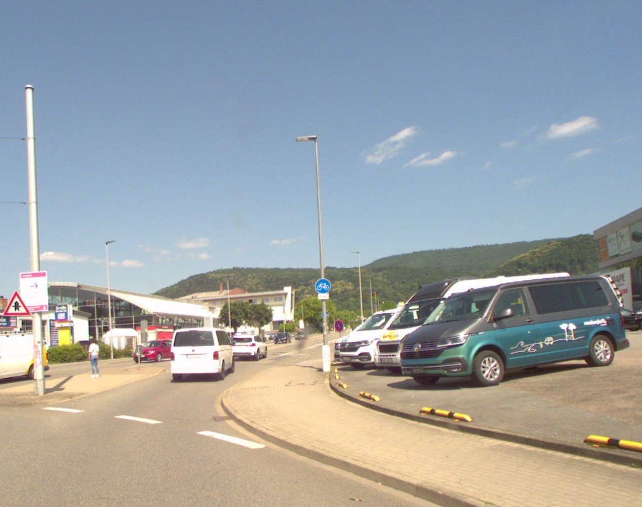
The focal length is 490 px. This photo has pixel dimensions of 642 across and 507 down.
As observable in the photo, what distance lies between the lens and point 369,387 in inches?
453

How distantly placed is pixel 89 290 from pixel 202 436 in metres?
63.8

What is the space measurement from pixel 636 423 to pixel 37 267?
14.1 metres

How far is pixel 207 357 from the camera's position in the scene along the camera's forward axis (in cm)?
1645

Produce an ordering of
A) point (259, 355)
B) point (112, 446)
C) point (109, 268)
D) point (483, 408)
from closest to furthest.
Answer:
point (112, 446) → point (483, 408) → point (259, 355) → point (109, 268)

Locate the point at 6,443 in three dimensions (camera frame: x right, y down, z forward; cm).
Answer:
(-497, 291, 652)

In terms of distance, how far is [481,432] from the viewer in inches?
264

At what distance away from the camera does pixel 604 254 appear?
63.2 m

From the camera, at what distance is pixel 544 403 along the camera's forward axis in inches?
314

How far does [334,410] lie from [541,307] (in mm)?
4769

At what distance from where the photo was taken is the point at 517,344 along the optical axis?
10422 mm

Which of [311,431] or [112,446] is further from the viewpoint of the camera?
[311,431]

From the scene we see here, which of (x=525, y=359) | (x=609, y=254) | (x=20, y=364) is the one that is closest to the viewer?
(x=525, y=359)

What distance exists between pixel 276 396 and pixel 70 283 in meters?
61.3

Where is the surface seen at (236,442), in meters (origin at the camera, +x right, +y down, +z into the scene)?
(-1.24, 2.72, 6.78)

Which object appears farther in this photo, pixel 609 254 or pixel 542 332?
pixel 609 254

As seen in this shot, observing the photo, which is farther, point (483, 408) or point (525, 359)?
point (525, 359)

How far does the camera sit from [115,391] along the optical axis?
1436 cm

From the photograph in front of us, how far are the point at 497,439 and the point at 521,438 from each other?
0.95 feet

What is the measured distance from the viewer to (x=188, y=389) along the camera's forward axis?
14.7 m

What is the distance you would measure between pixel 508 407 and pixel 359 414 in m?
2.22

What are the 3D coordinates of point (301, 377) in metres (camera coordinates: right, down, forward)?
(-0.75, 4.20, 16.70)

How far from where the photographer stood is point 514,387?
958cm
